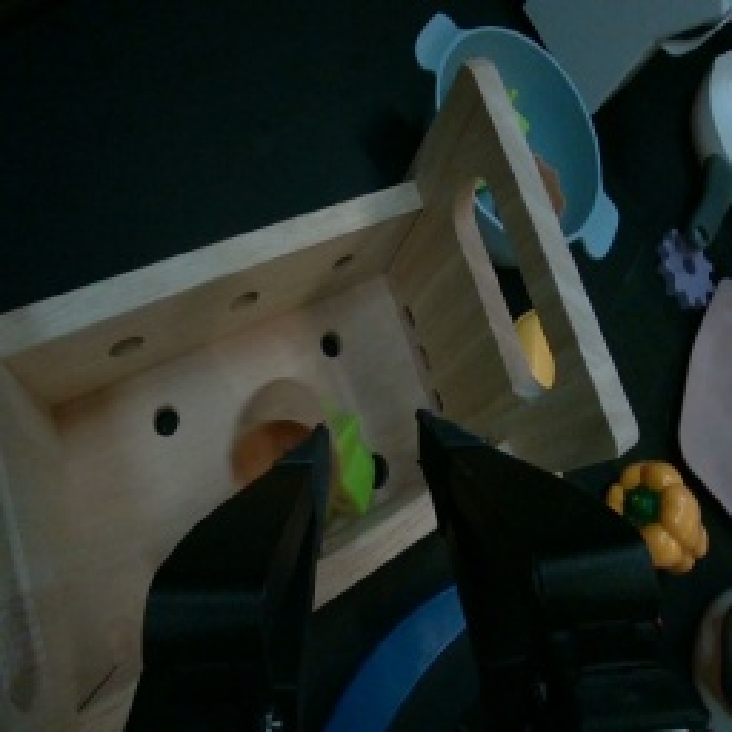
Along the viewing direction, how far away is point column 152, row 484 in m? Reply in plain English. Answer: Approximately 0.256 m.
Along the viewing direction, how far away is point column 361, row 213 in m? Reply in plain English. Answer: Approximately 0.251 m.
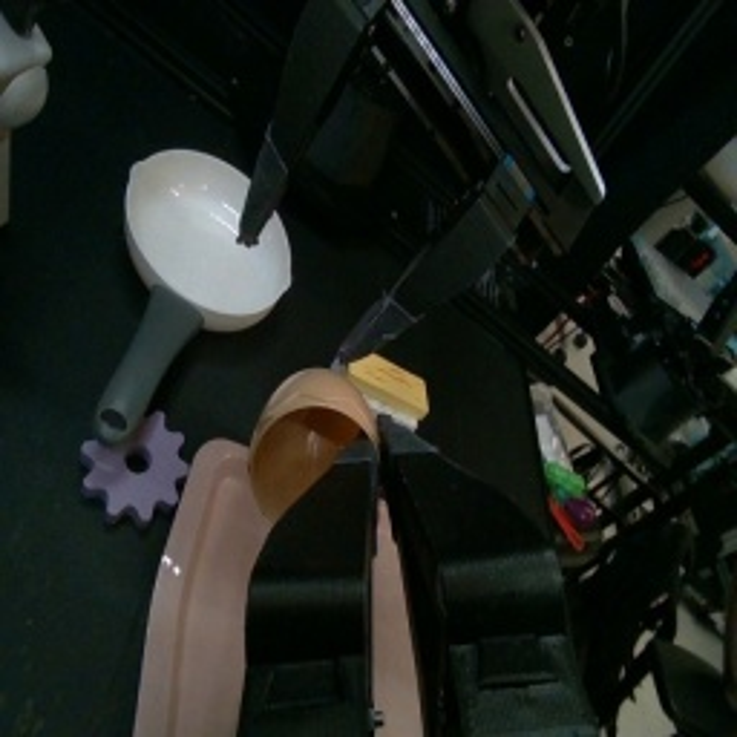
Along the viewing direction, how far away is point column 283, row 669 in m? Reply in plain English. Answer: Approximately 0.069 m.
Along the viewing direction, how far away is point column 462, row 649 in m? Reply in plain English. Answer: Approximately 0.071 m.
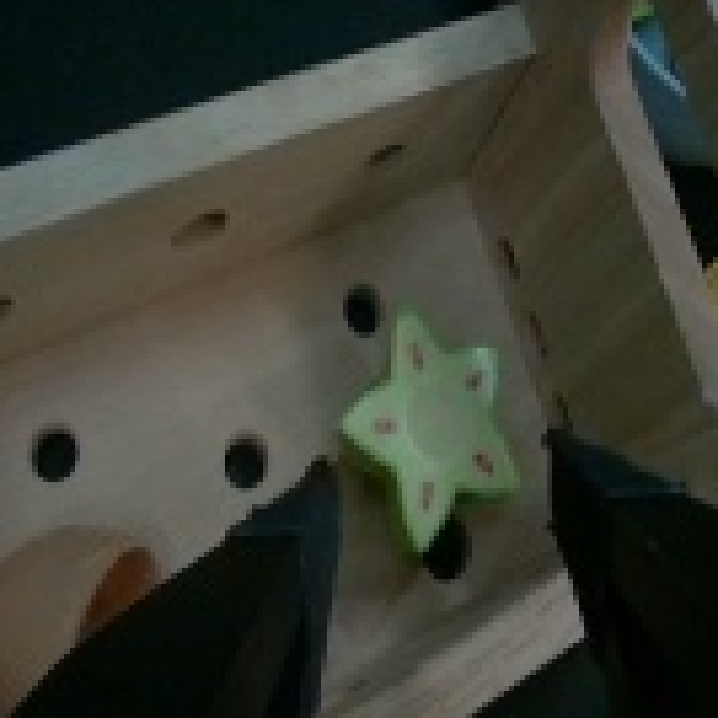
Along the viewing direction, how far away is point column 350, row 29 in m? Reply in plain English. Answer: Approximately 0.336 m.
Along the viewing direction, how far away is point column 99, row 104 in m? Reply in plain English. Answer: Approximately 0.310 m.
